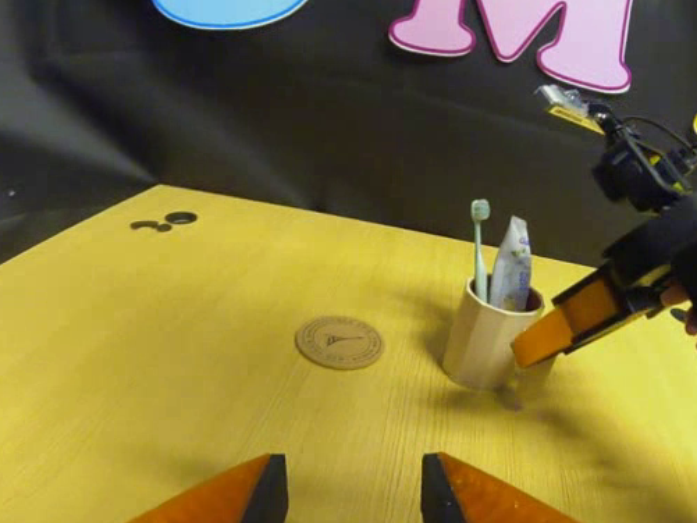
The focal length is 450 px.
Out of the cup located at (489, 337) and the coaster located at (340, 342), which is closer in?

The cup is closest.

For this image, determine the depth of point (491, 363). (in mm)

That's 384mm.

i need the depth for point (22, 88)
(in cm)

59.9cm from the camera.

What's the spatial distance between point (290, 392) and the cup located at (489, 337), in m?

Around 0.183m.

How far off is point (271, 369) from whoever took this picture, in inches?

15.7in or so.

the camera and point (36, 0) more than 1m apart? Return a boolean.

false

